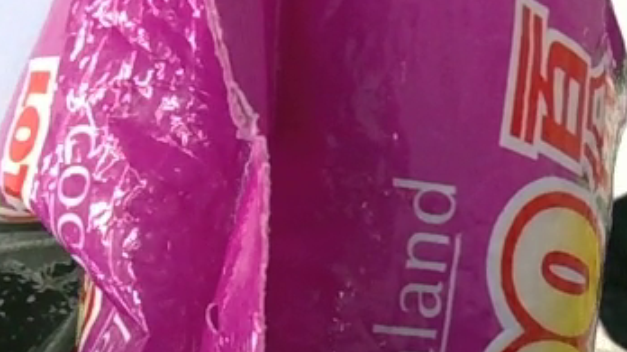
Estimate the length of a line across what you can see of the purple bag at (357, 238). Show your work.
True span: about 6.9 cm
Endpoints: (58, 238), (602, 238)
Apparent span = 602 - 58 = 544 px
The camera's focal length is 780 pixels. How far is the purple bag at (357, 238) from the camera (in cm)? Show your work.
Distance from the camera = focal length * true span / apparent span = 780 * 6.9 / 544 = 9.9 cm
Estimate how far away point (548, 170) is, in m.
0.100
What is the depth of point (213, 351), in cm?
8.6
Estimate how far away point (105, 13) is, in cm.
9.3
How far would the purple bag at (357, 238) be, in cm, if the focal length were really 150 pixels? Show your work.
Distance from the camera = focal length * true span / apparent span = 150 * 6.9 / 544 = 1.9 cm
